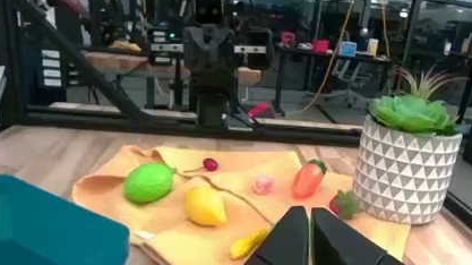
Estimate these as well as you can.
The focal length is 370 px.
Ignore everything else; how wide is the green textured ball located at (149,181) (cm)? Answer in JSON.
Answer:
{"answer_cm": 5.7}
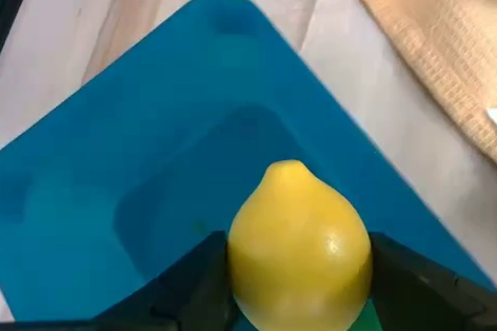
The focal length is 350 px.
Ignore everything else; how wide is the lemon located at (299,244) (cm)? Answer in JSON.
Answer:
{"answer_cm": 4.3}
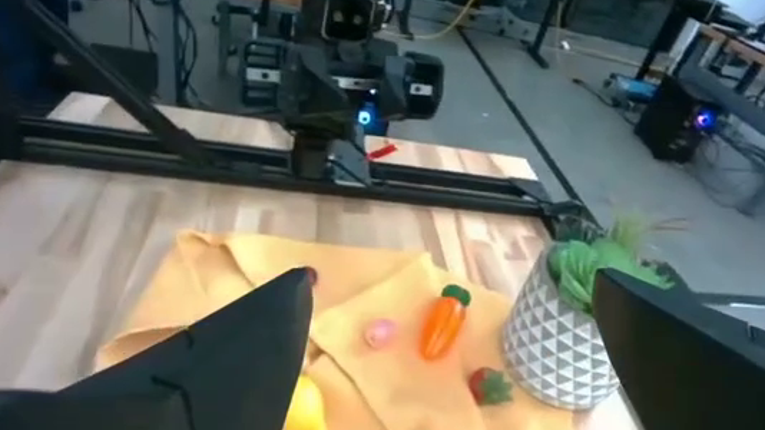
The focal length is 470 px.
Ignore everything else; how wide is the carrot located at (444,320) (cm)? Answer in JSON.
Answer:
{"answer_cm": 3.5}
